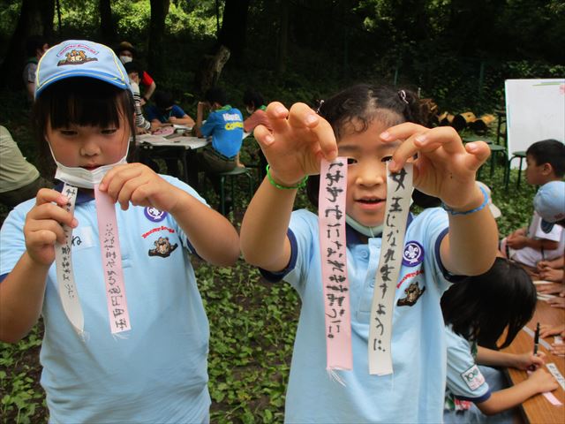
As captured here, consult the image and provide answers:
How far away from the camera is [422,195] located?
4.62ft

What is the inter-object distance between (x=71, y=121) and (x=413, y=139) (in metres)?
0.84

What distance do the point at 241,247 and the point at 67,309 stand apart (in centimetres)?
41

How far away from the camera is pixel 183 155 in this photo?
5.82m

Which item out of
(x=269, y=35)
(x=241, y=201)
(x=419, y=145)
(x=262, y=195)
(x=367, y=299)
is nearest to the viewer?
(x=419, y=145)

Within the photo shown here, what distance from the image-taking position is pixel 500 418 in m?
2.26

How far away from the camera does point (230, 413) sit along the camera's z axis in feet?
9.52

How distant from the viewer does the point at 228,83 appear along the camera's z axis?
1355cm

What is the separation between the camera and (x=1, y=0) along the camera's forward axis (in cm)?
1653

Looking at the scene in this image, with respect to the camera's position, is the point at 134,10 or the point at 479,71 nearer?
the point at 479,71

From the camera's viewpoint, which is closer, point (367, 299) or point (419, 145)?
point (419, 145)

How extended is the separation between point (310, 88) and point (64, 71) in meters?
13.5

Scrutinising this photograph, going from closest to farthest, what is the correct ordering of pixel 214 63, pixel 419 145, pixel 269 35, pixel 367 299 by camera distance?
pixel 419 145
pixel 367 299
pixel 214 63
pixel 269 35

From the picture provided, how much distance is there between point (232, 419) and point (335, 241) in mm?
2295

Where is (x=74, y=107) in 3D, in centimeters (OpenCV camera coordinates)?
(-52, -26, 123)

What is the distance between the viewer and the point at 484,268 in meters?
1.12

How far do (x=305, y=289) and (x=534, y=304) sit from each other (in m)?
1.33

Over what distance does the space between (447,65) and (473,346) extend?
1369 cm

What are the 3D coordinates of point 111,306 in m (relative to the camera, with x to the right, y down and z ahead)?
(-0.37, 0.20, 1.07)

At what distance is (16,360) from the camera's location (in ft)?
11.0

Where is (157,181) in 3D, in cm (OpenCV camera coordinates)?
(-27, -7, 107)

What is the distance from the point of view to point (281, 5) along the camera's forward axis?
45.0 feet

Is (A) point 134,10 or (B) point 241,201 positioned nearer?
(B) point 241,201
